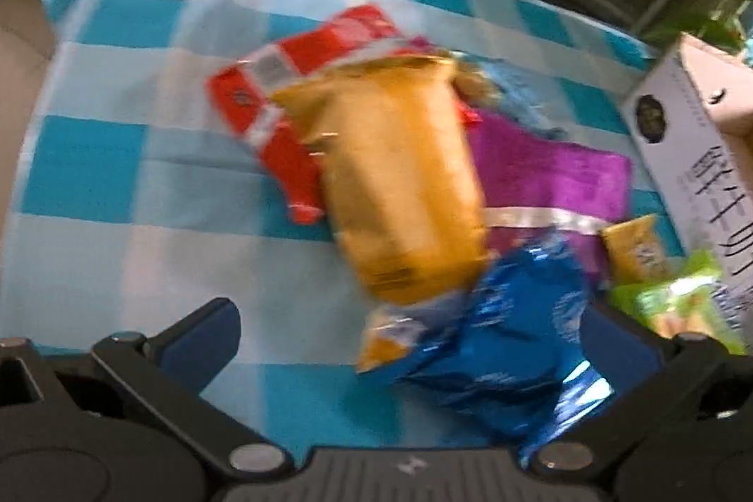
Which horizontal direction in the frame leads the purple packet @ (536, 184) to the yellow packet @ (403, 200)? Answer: left
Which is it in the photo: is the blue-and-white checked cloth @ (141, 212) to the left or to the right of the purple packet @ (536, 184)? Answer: left
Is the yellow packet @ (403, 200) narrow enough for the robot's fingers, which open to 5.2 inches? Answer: yes
